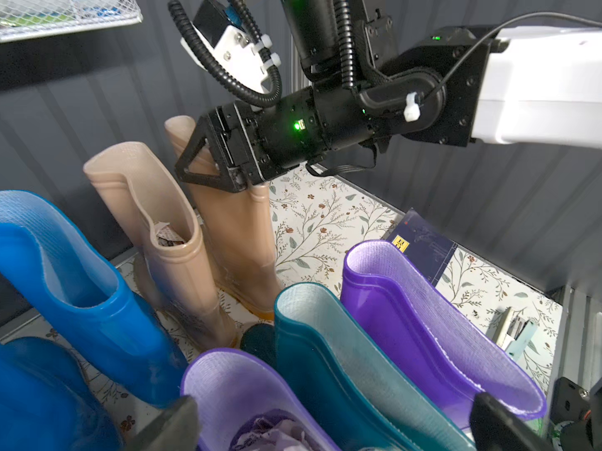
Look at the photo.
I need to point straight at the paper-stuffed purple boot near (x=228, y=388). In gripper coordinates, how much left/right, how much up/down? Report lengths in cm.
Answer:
7.3 cm left, then 8.2 cm down.
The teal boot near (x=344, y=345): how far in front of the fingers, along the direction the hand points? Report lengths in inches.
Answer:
2.9 in.
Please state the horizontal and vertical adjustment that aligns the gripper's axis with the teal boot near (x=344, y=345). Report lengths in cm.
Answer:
0.8 cm right, then 4.8 cm down.
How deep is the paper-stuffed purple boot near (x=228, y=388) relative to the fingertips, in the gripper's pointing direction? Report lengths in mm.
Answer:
70 mm.
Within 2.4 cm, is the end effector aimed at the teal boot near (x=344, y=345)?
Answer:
Nope.
